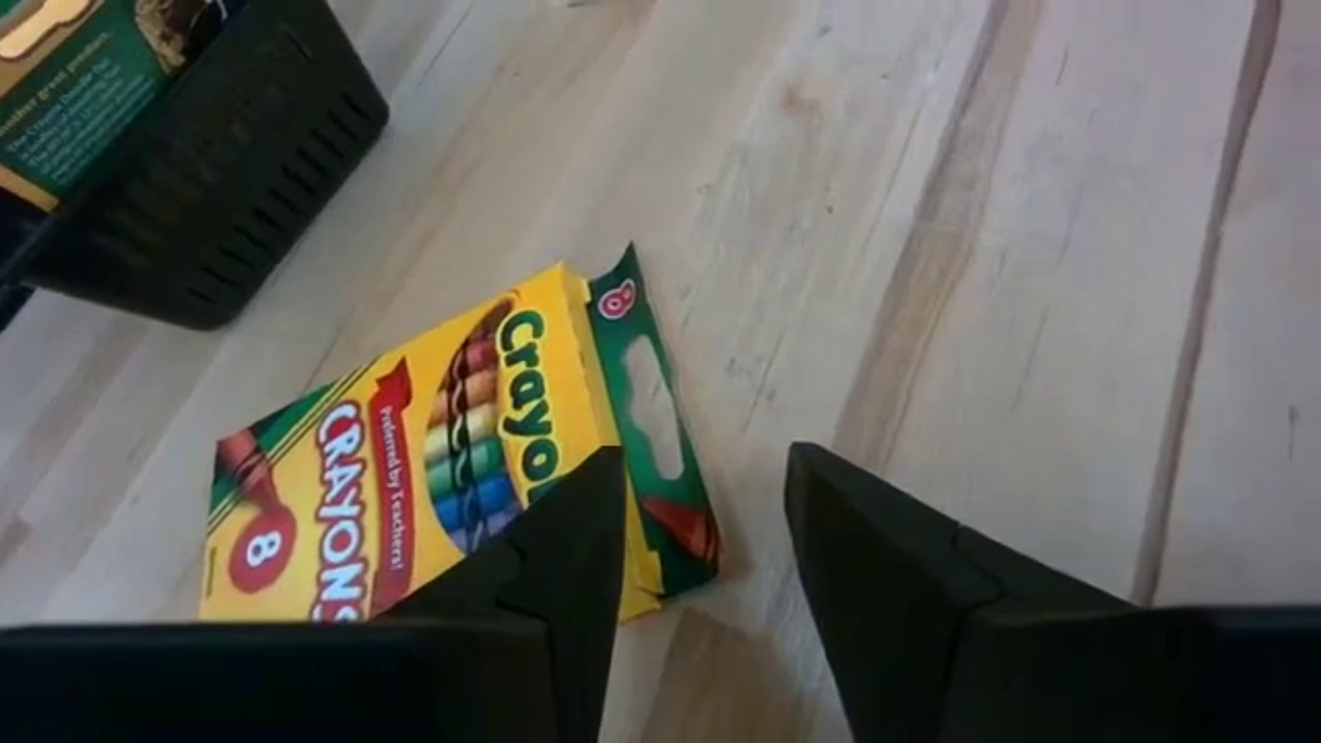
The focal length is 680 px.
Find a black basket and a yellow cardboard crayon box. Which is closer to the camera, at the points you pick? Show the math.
Black basket: pixel (162, 244), depth ≈ 17.1 cm
Yellow cardboard crayon box: pixel (368, 483), depth ≈ 13.4 cm
Comparison: 13.4 < 17.1
Closer: yellow cardboard crayon box
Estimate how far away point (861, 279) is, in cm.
12.3
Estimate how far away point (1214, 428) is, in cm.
9.2
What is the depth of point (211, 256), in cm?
18.3
